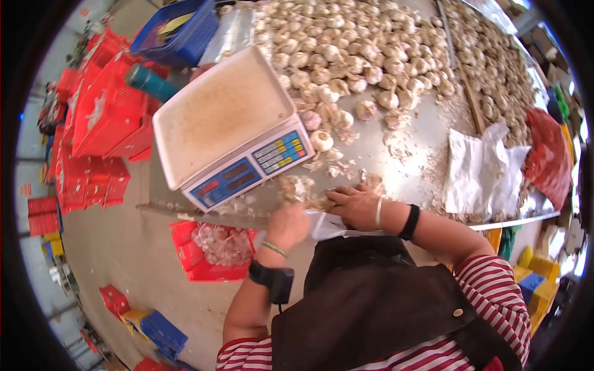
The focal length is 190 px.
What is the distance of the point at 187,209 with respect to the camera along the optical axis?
50.2 centimetres

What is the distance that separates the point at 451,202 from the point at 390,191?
0.702 ft

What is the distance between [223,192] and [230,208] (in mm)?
57

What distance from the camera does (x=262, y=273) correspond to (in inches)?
11.88

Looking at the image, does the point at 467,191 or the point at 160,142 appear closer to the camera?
the point at 160,142

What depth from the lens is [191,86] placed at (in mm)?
355

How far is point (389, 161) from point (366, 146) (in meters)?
0.074

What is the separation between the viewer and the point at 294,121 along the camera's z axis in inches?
15.11

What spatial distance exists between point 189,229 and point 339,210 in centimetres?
118.0

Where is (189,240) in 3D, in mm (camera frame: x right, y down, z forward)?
(-796, 373, 1112)

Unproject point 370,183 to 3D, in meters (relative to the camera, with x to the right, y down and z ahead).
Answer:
(0.165, -0.010, 0.449)

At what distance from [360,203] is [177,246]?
1.201 metres

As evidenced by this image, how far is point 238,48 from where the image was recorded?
0.443 meters

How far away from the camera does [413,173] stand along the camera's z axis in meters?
0.460

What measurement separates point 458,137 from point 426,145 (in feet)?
0.456

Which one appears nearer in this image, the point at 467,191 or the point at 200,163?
the point at 200,163

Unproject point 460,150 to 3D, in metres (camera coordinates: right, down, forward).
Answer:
(0.473, -0.112, 0.418)

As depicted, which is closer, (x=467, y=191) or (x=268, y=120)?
(x=268, y=120)

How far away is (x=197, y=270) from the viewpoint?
105.6cm

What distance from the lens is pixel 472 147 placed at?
0.404 metres

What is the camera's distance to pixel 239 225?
1.567ft
